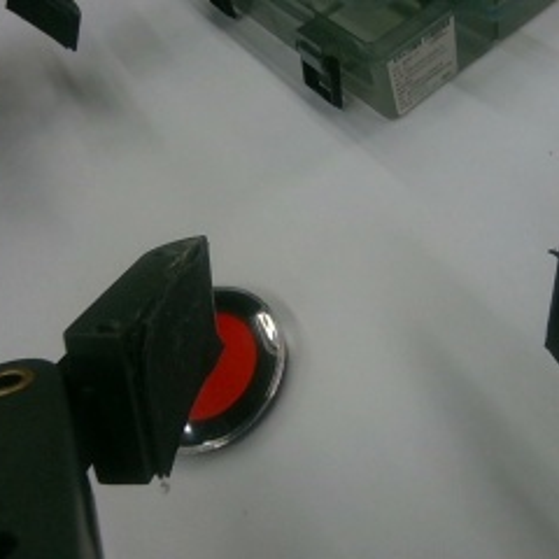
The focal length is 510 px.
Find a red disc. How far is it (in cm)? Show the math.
Location: (229, 380)
Edges: (216, 414), (242, 320)
Span in pixels = √((242 − 216)² + (414 − 320)²) = 98 px
Actual span ≈ 3.4 cm
Distance from the camera = focal length × actual span ÷ span in pixels = 510 × 3.4 ÷ 98 = 17.7 cm
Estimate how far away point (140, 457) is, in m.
0.074
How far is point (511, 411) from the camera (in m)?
0.150
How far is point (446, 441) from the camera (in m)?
0.151
